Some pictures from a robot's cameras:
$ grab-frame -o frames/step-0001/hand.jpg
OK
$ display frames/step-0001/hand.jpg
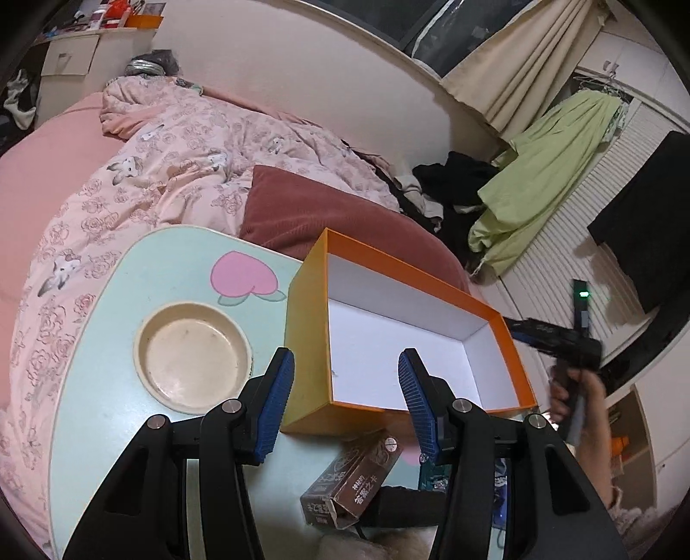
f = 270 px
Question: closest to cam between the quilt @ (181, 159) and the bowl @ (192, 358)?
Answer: Of the quilt @ (181, 159) and the bowl @ (192, 358), nearest the camera position is the bowl.

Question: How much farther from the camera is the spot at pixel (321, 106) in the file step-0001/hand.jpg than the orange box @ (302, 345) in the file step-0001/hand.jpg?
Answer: The distance from the camera to the spot at pixel (321, 106) in the file step-0001/hand.jpg exceeds that to the orange box @ (302, 345) in the file step-0001/hand.jpg by 84.5 centimetres.

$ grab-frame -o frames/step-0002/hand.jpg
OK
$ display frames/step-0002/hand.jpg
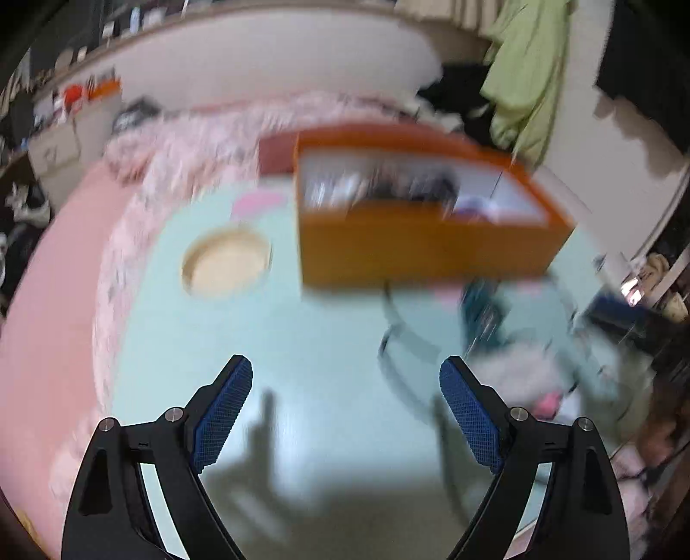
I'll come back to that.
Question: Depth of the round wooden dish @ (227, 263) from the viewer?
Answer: Along the camera's viewing axis, the round wooden dish @ (227, 263) is 20.8 centimetres out.

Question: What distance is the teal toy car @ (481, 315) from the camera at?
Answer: Measured from the camera, the teal toy car @ (481, 315) is 16.1 centimetres away.

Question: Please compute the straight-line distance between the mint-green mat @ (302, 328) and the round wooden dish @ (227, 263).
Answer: As the crow flies, the mint-green mat @ (302, 328) to the round wooden dish @ (227, 263) is 9.4 centimetres.

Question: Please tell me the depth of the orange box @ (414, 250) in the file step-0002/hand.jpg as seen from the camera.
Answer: The orange box @ (414, 250) in the file step-0002/hand.jpg sits 16.5 centimetres from the camera.

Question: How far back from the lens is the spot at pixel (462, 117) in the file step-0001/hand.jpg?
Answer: The estimated depth of the spot at pixel (462, 117) in the file step-0001/hand.jpg from the camera is 104.2 centimetres.

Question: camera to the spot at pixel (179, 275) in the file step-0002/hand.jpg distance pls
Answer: Measured from the camera, the spot at pixel (179, 275) in the file step-0002/hand.jpg is 18.7 centimetres away.

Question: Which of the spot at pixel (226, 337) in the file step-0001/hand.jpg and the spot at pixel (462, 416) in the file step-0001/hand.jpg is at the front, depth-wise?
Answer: Of the spot at pixel (226, 337) in the file step-0001/hand.jpg and the spot at pixel (462, 416) in the file step-0001/hand.jpg, the shallower in depth is the spot at pixel (462, 416) in the file step-0001/hand.jpg.

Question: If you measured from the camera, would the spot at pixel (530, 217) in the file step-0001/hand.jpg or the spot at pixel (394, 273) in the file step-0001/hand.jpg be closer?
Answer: Weighing the spot at pixel (530, 217) in the file step-0001/hand.jpg against the spot at pixel (394, 273) in the file step-0001/hand.jpg for camera distance, the nearer is the spot at pixel (394, 273) in the file step-0001/hand.jpg.

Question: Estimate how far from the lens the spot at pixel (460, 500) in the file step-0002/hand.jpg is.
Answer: Looking through the camera, the spot at pixel (460, 500) in the file step-0002/hand.jpg is about 10.2 centimetres away.

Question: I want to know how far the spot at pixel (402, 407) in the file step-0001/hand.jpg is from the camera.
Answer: Looking through the camera, the spot at pixel (402, 407) in the file step-0001/hand.jpg is about 20.7 centimetres away.

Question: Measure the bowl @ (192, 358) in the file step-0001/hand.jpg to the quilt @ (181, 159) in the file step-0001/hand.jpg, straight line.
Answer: The distance of the bowl @ (192, 358) in the file step-0001/hand.jpg from the quilt @ (181, 159) in the file step-0001/hand.jpg is about 41.3 centimetres.

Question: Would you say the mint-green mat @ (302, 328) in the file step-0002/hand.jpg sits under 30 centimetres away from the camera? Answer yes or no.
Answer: yes

